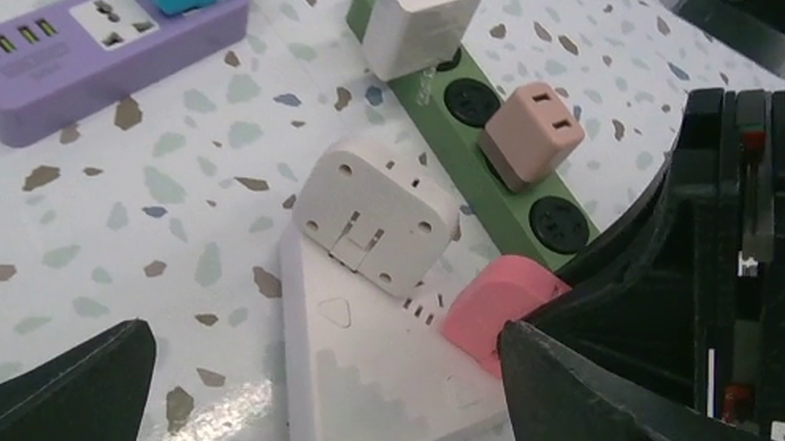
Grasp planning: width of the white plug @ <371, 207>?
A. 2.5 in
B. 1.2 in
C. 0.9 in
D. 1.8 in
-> A. 2.5 in
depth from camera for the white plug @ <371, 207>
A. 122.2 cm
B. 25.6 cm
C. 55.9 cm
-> B. 25.6 cm
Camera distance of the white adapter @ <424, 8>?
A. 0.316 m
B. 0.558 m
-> A. 0.316 m
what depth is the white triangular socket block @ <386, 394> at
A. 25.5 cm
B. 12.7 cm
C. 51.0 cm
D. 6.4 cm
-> A. 25.5 cm
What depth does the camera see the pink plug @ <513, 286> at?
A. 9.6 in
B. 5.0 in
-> A. 9.6 in
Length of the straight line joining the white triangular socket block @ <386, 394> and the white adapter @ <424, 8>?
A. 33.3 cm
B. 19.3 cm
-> B. 19.3 cm
